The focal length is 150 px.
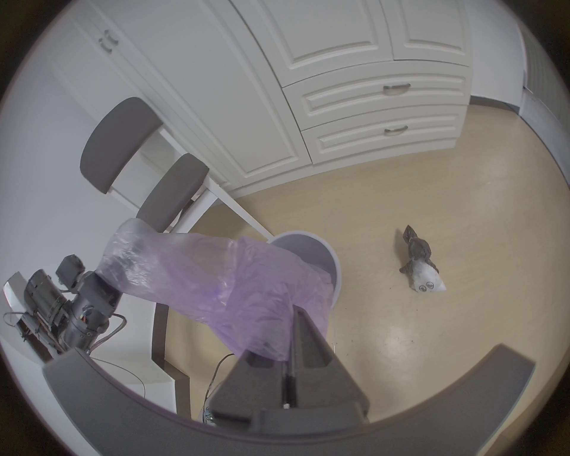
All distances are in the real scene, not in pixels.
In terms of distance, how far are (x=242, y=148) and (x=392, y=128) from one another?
652 mm

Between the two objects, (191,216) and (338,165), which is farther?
(338,165)

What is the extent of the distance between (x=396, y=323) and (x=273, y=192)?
798 mm

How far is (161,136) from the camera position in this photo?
0.51 meters

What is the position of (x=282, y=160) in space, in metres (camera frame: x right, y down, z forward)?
(-0.012, -0.323, 0.693)

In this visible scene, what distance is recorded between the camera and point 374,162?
2.170 ft

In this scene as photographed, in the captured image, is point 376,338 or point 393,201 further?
point 393,201

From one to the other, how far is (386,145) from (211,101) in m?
0.74

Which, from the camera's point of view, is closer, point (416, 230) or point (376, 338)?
point (376, 338)

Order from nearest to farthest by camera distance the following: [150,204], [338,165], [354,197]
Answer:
[150,204], [354,197], [338,165]

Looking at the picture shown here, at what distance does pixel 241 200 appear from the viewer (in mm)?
931

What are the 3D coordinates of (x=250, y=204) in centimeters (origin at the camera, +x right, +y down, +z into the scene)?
(-20.2, -13.9, 87.7)

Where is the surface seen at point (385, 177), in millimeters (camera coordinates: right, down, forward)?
(455, -231, 603)

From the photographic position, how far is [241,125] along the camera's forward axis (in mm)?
527

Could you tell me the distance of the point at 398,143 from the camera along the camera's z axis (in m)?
0.55

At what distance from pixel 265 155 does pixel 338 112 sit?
0.36 meters

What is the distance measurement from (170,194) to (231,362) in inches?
26.55

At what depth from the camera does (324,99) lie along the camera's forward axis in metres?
0.43

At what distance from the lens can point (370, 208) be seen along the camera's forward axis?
22.56 inches

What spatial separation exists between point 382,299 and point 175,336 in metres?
1.07

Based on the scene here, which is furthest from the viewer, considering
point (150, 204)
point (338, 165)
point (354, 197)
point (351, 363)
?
point (338, 165)

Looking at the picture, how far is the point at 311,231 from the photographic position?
2.089ft

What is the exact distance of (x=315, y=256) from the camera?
0.45 meters
